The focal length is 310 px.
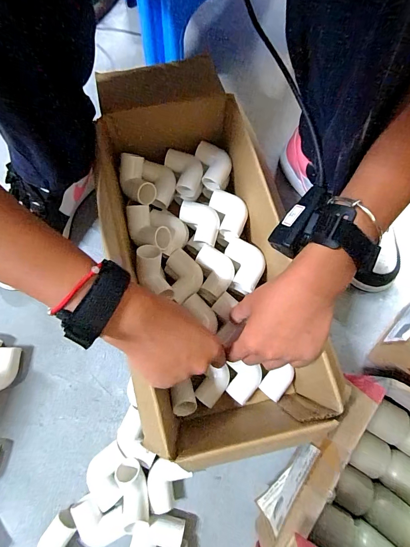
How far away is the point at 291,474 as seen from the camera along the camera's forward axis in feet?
1.174

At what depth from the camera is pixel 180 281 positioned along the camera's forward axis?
0.392m

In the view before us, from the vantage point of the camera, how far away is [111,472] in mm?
372

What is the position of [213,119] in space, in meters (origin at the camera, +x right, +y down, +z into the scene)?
(0.012, -0.201, 0.405)

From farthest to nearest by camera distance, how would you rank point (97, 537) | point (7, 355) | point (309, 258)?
1. point (7, 355)
2. point (97, 537)
3. point (309, 258)

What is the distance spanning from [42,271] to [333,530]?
0.384 m

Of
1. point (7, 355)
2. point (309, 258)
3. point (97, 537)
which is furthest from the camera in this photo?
point (7, 355)

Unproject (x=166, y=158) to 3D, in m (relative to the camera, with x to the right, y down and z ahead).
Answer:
(-0.052, -0.158, 0.427)

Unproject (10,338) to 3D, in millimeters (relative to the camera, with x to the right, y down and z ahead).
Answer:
(-269, 89, 431)

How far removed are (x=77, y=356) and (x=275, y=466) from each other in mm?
297

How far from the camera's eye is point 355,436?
0.297 metres

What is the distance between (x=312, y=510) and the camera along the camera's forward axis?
0.282 metres

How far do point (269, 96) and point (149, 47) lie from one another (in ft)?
0.690

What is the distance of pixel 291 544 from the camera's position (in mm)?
260

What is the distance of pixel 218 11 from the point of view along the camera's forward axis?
1.786 feet

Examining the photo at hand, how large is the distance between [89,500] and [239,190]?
430mm

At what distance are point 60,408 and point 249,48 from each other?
0.639m

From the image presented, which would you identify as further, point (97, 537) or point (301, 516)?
point (97, 537)

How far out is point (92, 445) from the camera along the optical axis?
0.400 metres

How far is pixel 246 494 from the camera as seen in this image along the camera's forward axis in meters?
0.385

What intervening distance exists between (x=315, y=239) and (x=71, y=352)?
354mm

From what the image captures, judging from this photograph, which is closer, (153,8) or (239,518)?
(239,518)

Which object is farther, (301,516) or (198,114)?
(198,114)
